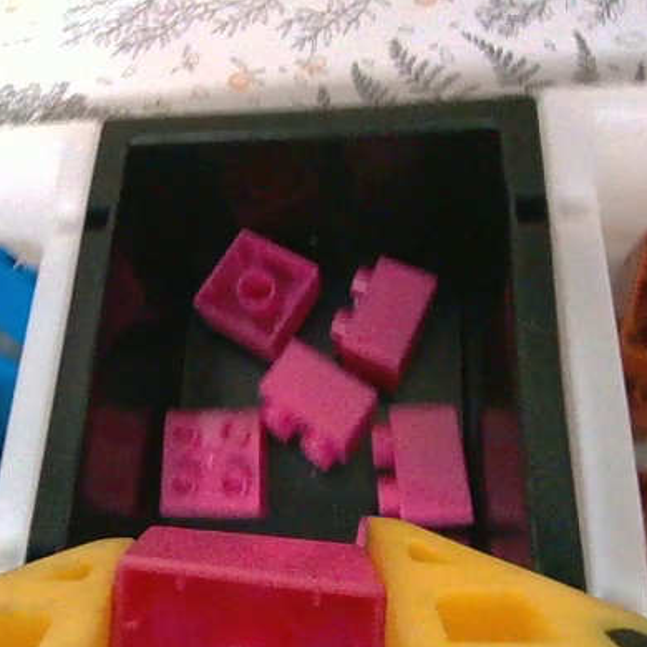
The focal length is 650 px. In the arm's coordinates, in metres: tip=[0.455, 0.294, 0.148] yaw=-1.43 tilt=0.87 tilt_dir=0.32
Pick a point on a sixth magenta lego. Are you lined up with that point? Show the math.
Sixth magenta lego: pixel (243, 619)
Where the gripper would land if lowered straight down: (238, 564)
Offset right in the picture ≈ 0.004 m
Offset up in the picture ≈ -0.007 m
Picture right, in the arm's axes = (cos(yaw), sin(yaw)) = (cos(-1.43), sin(-1.43)) = (0.140, -0.990)
Picture up, in the arm's axes = (-sin(yaw), cos(yaw)) = (0.990, 0.140)
Move = offset right × picture right + offset up × picture up = 0.004 × (0.140, -0.990) + (-0.007) × (0.990, 0.140) = (-0.006, -0.005) m
Goal = tip + move = (0.455, 0.294) + (-0.006, -0.005) = (0.449, 0.289) m
Length of the move = √((-0.006)² + (-0.005)²) = 0.008 m
Lined up (within 0.02 m)? 0.008 < 0.02, so yes
